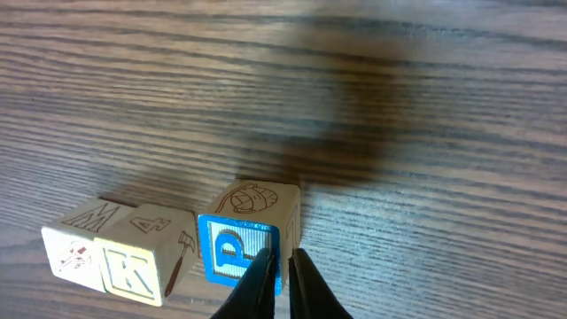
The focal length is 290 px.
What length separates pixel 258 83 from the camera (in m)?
0.107

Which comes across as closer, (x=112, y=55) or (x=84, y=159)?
(x=112, y=55)

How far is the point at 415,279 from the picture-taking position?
117 millimetres

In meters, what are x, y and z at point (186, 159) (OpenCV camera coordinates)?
(-0.042, 0.000, 0.128)

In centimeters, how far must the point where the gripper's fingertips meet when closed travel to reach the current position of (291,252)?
1.3

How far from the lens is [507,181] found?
95 mm

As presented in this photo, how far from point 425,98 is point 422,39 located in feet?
0.061

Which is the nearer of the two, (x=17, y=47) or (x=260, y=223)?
(x=260, y=223)

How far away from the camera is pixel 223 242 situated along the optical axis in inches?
3.92

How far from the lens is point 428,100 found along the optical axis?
0.093 m

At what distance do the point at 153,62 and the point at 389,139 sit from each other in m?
0.097

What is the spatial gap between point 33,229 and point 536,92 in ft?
0.852

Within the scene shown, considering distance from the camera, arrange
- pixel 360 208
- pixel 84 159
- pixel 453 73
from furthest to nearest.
1. pixel 84 159
2. pixel 360 208
3. pixel 453 73

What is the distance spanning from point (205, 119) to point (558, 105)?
0.119 m

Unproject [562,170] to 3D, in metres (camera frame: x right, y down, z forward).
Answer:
(0.089, 0.004, 0.090)

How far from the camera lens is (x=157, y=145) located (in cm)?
13.0

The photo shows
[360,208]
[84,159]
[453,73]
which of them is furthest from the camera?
[84,159]

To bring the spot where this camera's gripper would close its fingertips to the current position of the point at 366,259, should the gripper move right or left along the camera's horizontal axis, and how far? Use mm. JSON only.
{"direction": "right", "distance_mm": 36}

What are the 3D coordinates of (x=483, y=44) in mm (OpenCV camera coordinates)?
(60, -34, 84)

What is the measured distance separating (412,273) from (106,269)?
5.07 inches

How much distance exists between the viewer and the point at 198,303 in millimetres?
160

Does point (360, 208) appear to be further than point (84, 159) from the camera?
No

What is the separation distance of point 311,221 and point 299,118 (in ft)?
0.146

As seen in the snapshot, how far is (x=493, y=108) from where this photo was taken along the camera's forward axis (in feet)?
0.293

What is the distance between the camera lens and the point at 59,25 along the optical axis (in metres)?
0.123

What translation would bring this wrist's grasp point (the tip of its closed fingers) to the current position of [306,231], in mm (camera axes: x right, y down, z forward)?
(11, -3, 29)

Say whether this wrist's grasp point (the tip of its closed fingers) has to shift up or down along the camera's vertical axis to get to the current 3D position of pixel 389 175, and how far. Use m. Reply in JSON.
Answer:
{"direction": "up", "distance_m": 0.029}
